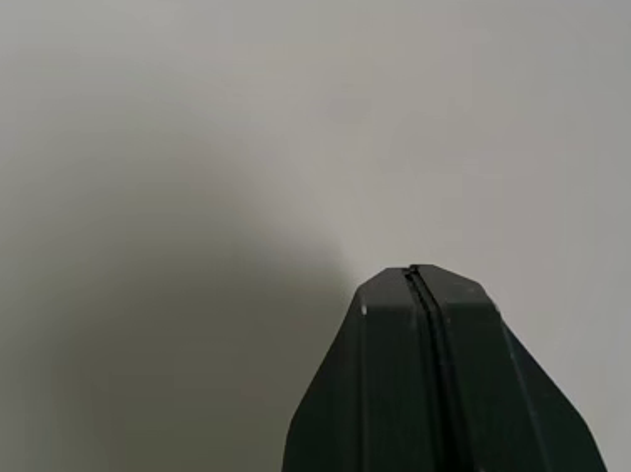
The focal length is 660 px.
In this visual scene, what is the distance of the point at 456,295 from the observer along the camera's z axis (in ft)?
0.25

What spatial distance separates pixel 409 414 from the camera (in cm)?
6.1

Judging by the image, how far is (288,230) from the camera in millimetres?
130

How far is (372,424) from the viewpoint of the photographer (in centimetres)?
6.0

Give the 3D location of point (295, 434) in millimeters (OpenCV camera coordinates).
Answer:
(-2, 19, 63)

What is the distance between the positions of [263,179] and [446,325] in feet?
0.24

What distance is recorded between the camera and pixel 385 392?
0.06 meters

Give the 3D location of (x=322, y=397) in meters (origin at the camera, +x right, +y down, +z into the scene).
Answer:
(0.001, 0.016, 0.065)

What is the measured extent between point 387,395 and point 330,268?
6.6cm

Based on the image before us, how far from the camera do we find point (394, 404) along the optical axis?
62 mm

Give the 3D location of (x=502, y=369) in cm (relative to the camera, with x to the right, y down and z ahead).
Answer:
(1.9, 1.3, 6.5)

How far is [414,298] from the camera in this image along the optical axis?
76 mm

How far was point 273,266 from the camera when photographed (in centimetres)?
12.3

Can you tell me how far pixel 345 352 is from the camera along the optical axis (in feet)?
0.23
